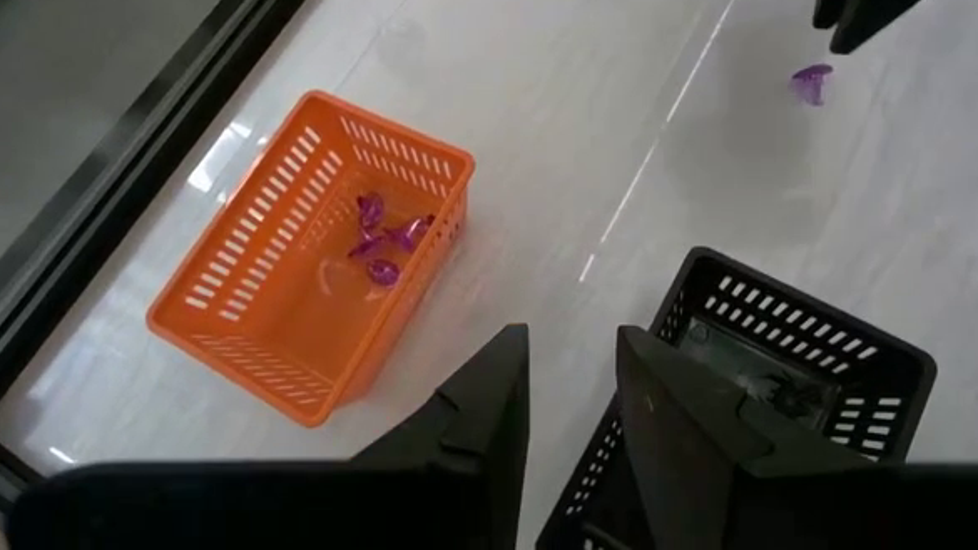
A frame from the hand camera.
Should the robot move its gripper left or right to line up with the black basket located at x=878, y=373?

right

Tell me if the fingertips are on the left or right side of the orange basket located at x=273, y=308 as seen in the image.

right

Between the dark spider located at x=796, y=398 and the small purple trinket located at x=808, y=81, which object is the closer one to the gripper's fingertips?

dark spider

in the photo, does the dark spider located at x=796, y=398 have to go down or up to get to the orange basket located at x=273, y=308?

up

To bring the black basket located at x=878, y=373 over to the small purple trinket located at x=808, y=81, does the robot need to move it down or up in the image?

up

